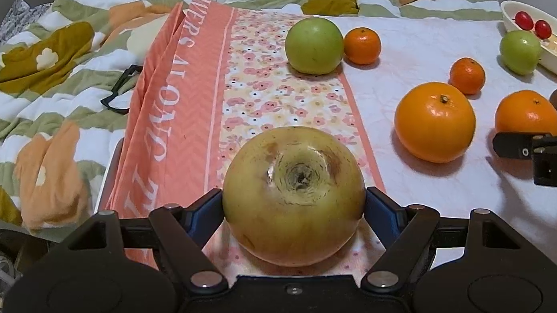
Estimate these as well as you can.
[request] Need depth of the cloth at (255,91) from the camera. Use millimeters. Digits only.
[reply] 254
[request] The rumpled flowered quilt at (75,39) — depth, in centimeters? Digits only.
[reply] 64.3
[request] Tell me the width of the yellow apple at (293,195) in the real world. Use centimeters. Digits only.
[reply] 6.4
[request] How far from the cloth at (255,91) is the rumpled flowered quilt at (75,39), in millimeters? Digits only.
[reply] 730
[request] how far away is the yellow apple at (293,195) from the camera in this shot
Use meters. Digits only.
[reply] 0.117
